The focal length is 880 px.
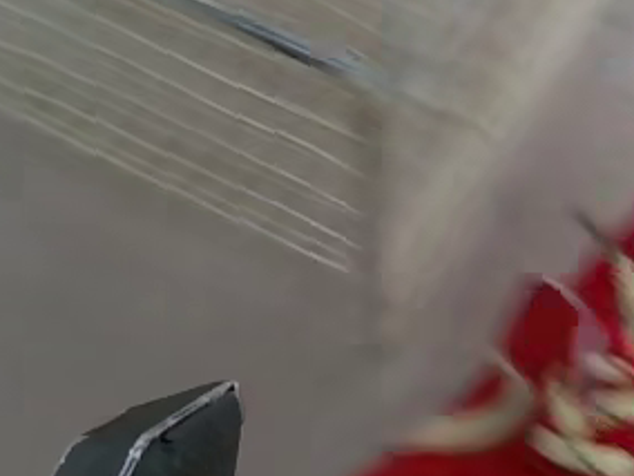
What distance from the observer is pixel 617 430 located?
166mm

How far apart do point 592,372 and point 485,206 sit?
0.334ft

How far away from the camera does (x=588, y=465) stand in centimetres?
16.5

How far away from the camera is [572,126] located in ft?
0.925

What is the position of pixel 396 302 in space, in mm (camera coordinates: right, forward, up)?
(22, 247, -19)

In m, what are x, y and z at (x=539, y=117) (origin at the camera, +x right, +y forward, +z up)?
(0.072, 0.284, 0.039)

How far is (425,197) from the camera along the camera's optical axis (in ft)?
0.877

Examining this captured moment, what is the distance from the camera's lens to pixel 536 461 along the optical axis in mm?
171

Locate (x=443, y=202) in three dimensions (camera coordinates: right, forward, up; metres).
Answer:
(0.038, 0.266, 0.011)

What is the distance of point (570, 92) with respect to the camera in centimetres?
29.1

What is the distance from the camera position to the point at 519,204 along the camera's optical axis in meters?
0.264

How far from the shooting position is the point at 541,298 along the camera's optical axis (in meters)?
0.190

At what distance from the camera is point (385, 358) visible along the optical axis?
0.238 metres
